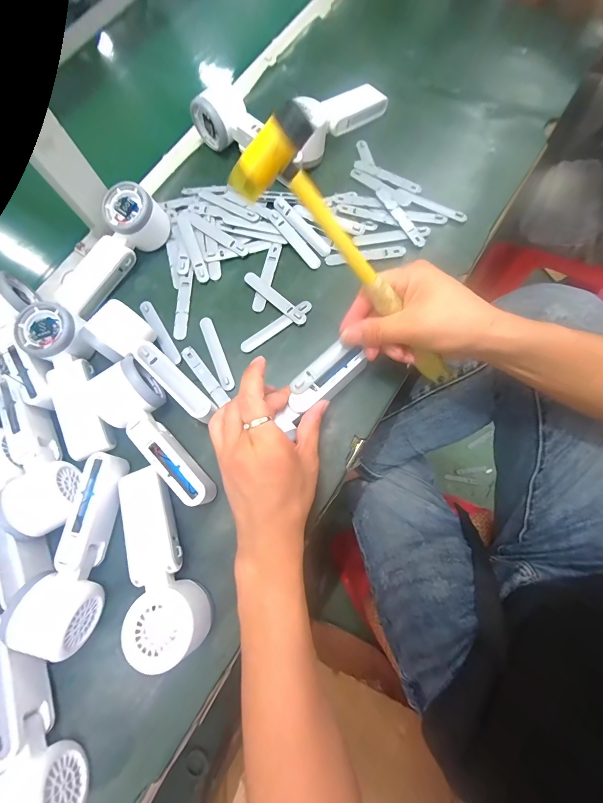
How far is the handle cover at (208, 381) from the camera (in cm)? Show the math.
Endpoints: (184, 348), (225, 403)
Physical size ≈ 7.7 cm
Size in the image = √((225 − 184)² + (403 − 348)²) = 69 px
Focal length ≈ 330 px
Distance = focal length × physical size ÷ size in the image = 330 × 7.7 ÷ 69 = 36.8 cm
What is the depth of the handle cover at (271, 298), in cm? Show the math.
Endpoints: (245, 274), (304, 323)
Physical size ≈ 8.9 cm
Size in the image = √((304 − 245)² + (323 − 274)²) = 77 px
Distance = focal length × physical size ÷ size in the image = 330 × 8.9 ÷ 77 = 38.1 cm
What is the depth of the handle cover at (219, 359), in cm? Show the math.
Endpoints: (203, 317), (230, 391)
Physical size ≈ 9.0 cm
Size in the image = √((230 − 203)² + (391 − 317)²) = 79 px
Distance = focal length × physical size ÷ size in the image = 330 × 9.0 ÷ 79 = 37.6 cm
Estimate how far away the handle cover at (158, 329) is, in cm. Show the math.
Endpoints: (142, 302), (178, 365)
Physical size ≈ 8.4 cm
Size in the image = √((178 − 142)² + (365 − 302)²) = 73 px
Distance = focal length × physical size ÷ size in the image = 330 × 8.4 ÷ 73 = 38.0 cm
